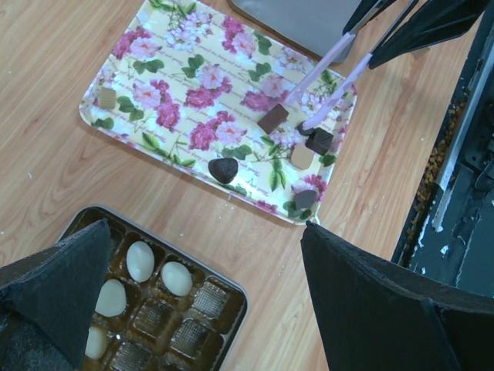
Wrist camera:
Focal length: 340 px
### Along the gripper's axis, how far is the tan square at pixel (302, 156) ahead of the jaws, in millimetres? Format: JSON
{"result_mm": 207}

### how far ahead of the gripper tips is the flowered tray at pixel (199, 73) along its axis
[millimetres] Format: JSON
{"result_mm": 290}

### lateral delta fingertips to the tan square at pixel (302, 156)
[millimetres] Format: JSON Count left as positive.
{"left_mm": -115}

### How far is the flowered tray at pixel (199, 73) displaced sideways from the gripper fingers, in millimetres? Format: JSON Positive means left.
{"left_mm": 11}

